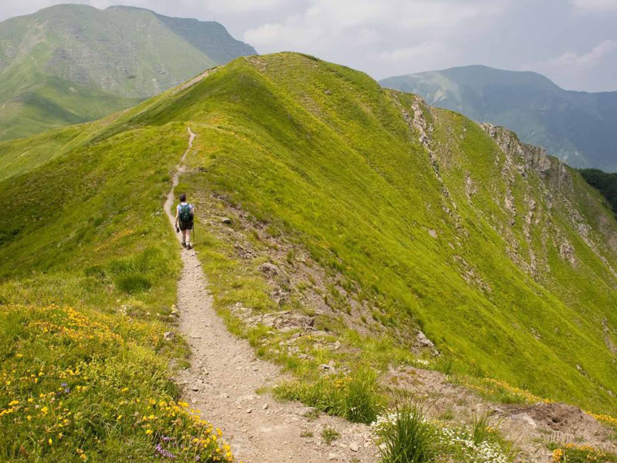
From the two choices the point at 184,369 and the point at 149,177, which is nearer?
the point at 184,369

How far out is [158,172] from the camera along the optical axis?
31.8m

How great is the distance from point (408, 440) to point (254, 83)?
6904 cm

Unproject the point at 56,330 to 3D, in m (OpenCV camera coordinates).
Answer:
(-6.36, 2.49, 8.89)

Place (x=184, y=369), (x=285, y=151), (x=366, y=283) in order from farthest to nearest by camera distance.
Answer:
(x=285, y=151) > (x=366, y=283) > (x=184, y=369)

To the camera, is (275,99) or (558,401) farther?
(275,99)

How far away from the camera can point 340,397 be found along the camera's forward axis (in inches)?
358

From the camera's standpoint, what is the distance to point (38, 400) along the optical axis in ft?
20.7

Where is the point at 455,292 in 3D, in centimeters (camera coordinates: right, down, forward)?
(1838, 760, 4457)

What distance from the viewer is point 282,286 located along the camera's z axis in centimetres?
1944

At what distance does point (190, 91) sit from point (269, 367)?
232 feet

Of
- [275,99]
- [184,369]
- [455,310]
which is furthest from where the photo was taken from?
[275,99]

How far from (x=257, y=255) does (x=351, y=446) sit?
52.4ft

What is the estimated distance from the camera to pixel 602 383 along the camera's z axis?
188ft

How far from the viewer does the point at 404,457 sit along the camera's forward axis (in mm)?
6862

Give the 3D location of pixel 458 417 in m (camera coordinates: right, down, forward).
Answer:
(3.90, 4.84, 9.31)

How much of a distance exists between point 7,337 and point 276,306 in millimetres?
9827

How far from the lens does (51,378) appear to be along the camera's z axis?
7.00 metres

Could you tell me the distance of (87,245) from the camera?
24.1 m

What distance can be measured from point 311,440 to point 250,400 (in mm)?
2319

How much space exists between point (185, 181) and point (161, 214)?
18.0 ft

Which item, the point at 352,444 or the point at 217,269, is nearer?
the point at 352,444

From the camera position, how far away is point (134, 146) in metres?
39.8
